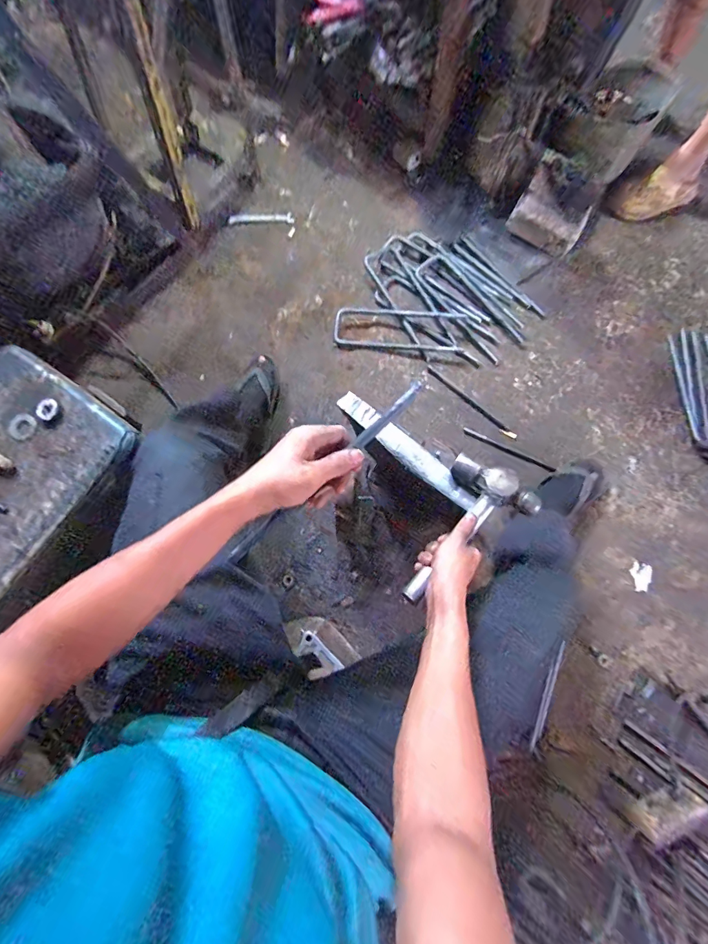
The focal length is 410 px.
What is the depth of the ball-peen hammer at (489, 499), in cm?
60.7
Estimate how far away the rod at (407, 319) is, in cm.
115.6
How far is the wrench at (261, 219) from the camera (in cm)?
128.8
